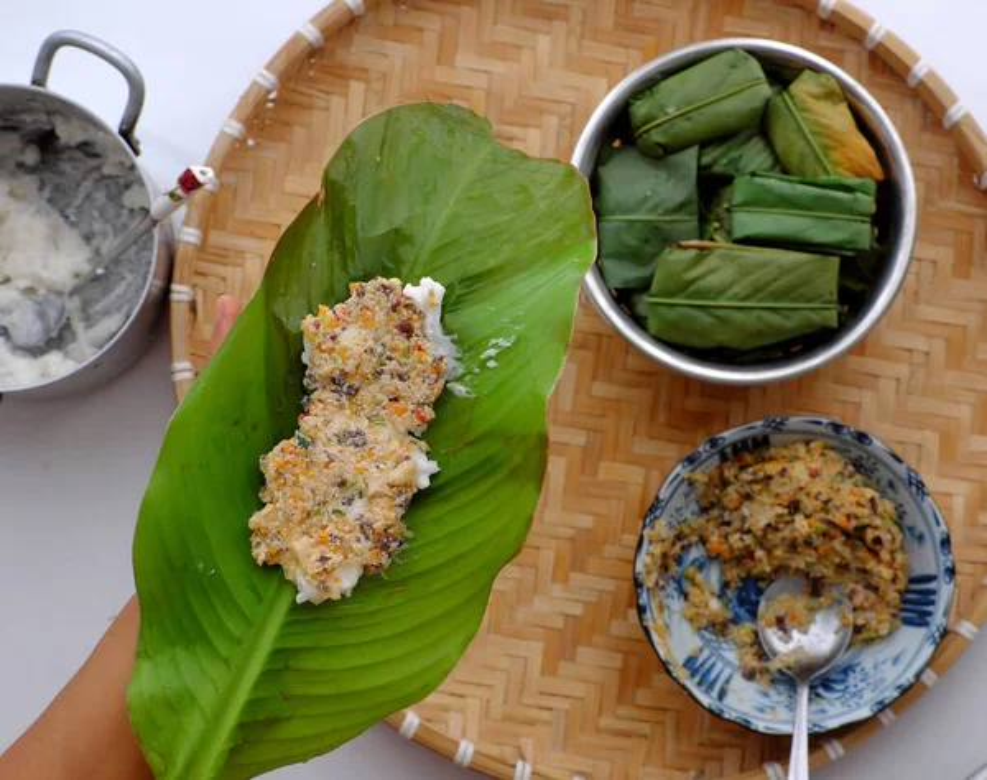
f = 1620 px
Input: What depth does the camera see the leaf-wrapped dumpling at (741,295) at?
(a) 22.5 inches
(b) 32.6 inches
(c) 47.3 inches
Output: b
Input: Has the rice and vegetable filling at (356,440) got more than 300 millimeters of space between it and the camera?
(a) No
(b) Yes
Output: b
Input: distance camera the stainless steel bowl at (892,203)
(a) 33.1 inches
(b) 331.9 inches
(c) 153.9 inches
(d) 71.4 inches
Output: a
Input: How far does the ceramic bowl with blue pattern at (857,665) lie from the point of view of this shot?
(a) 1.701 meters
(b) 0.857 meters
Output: b
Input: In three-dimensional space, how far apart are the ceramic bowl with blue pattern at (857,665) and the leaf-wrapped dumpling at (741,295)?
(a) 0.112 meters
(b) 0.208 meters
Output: b
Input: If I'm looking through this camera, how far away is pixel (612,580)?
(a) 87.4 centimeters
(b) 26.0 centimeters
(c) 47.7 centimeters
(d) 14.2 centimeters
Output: a
